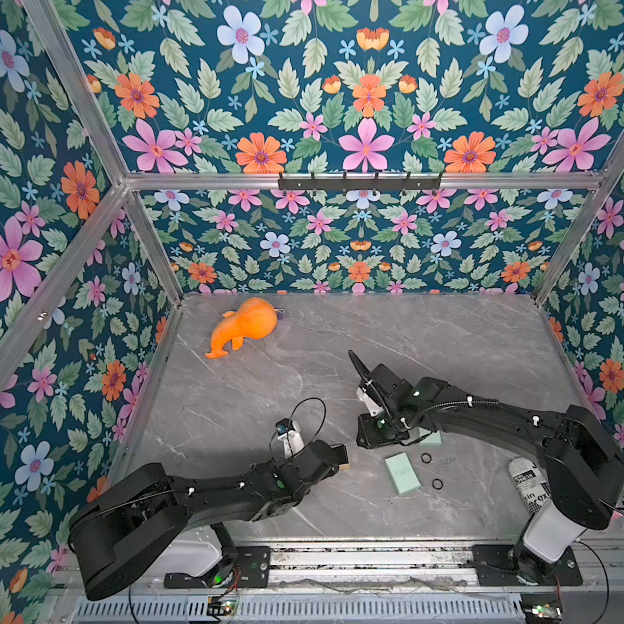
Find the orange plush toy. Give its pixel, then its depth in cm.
(256, 318), 108.3 cm
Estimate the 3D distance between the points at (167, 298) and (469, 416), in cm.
104.0
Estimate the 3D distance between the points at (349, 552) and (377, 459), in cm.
20.3
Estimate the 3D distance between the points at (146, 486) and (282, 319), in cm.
72.1
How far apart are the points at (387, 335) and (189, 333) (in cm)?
59.0
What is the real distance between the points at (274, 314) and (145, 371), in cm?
40.7
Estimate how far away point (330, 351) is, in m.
1.09
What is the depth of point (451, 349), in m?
1.10
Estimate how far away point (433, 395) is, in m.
0.62
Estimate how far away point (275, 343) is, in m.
1.11
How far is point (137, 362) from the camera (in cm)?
106.3
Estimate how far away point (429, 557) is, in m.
0.77
